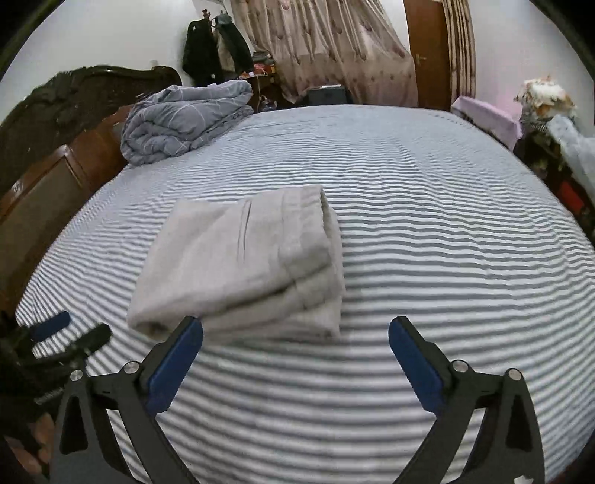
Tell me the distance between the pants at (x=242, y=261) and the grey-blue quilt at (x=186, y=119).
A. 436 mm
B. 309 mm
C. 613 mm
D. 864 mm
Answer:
D
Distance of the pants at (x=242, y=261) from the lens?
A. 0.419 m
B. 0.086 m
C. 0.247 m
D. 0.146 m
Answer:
C
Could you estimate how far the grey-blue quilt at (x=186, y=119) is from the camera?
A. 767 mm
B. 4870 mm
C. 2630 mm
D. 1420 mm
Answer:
A
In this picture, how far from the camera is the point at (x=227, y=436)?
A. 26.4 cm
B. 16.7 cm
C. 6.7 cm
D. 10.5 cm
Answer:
B
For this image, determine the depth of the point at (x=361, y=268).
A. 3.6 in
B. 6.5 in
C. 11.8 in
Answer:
C
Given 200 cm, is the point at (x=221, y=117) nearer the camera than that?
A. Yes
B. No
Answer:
A
